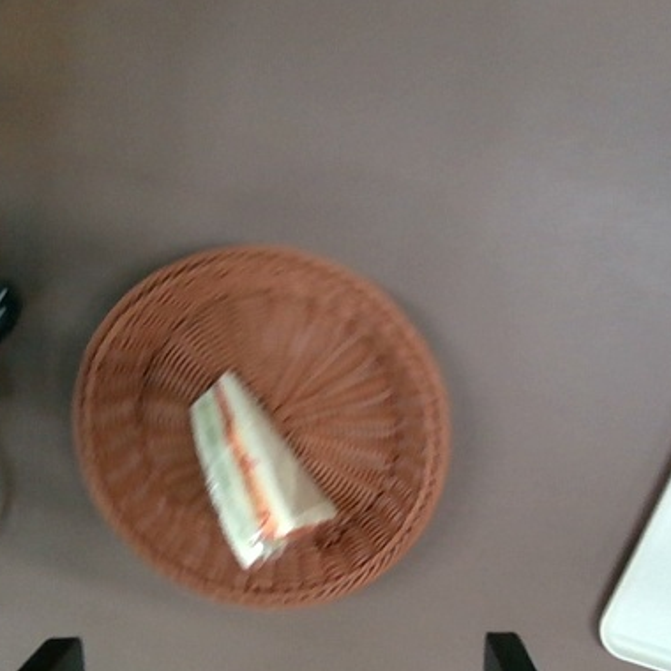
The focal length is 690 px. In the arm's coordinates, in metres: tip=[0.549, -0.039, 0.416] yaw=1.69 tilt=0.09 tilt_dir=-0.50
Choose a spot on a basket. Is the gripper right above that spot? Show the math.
Basket: at (378, 354)
Going straight down, the gripper lands at: (381, 364)
Offset right in the picture ≈ -0.002 m
Offset up in the picture ≈ 0.008 m
Picture right, in the arm's axes = (cos(yaw), sin(yaw)) = (cos(1.69), sin(1.69)) = (-0.119, 0.993)
Picture up, in the arm's axes = (-sin(yaw), cos(yaw)) = (-0.993, -0.119)
Move = offset right × picture right + offset up × picture up = -0.002 × (-0.119, 0.993) + 0.008 × (-0.993, -0.119) = (-0.008, -0.003) m
Target = tip + move = (0.549, -0.039) + (-0.008, -0.003) = (0.541, -0.042) m
Length of the move = √((-0.008)² + (-0.003)²) = 0.009 m
Lined up (within 0.02 m)? 0.009 < 0.02, so yes
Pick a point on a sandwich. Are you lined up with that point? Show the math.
Sandwich: at (253, 472)
Going straight down, the gripper lands at: (381, 364)
Offset right in the picture ≈ -0.091 m
Offset up in the picture ≈ -0.069 m
Picture right, in the arm's axes = (cos(yaw), sin(yaw)) = (cos(1.69), sin(1.69)) = (-0.119, 0.993)
Picture up, in the arm's axes = (-sin(yaw), cos(yaw)) = (-0.993, -0.119)
Move = offset right × picture right + offset up × picture up = -0.091 × (-0.119, 0.993) + (-0.069) × (-0.993, -0.119) = (0.079, -0.082) m
Target = tip + move = (0.549, -0.039) + (0.079, -0.082) = (0.628, -0.121) m
Length of the move = √(0.079² + (-0.082)²) = 0.114 m
Lined up (within 0.02 m)? 0.114 ≥ 0.02, so no
